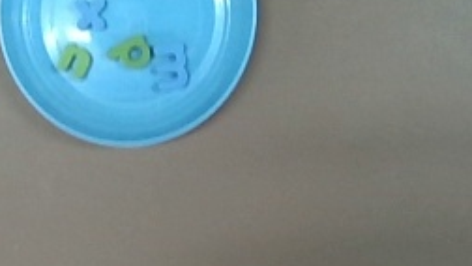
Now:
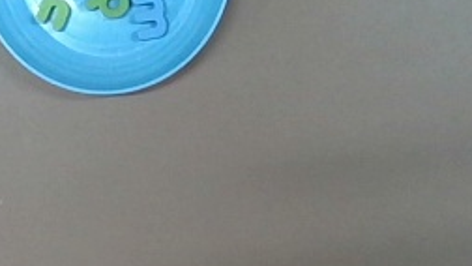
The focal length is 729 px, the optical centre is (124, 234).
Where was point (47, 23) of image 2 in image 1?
[68, 72]
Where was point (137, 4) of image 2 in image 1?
[159, 55]
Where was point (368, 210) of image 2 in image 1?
[384, 265]
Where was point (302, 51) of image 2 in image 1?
[323, 105]
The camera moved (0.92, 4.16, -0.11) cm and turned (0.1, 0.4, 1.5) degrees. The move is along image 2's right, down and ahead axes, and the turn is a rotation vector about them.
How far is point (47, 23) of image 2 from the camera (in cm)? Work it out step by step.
Match in image 1: (68, 72)
Lens distortion: small
Without the rotation = (68, 72) rotated by (-0.1, -0.4, -1.5) degrees = (59, 75)
Parallax in y = 75 - 23 = 52 px
Pixels from centre = 75 - 234 = -159 px
Depth = (focal length · move down - pixels from centre · move ahead) / parallax = (729 · 4.16 - (-159) · (-0.11)) / 52 = (3032.64 - 17.49) / 52 = 3015.15 / 52 = 58.0 cm
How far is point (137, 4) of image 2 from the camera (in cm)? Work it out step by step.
Match in image 1: (159, 55)
Lens distortion: small
Without the rotation = (159, 55) rotated by (-0.1, -0.4, -1.5) degrees = (149, 56)
Parallax in y = 56 - 4 = 52 px
Pixels from centre = 56 - 234 = -178 px
Depth = (focal length · move down - pixels from centre · move ahead) / parallax = (729 · 4.16 - (-178) · (-0.11)) / 52 = (3032.64 - 19.58) / 52 = 3013.06 / 52 = 57.9 cm
